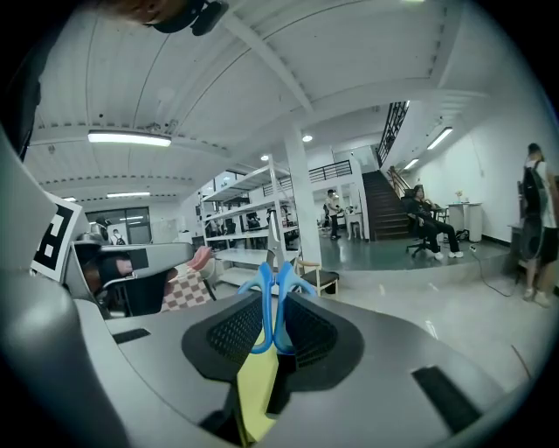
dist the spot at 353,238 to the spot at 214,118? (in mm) 4198
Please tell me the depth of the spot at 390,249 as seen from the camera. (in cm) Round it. 203
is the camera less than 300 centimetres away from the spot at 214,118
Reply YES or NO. YES
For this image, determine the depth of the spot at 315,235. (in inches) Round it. 72
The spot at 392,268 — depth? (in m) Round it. 1.43
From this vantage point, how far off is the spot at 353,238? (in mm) 3498
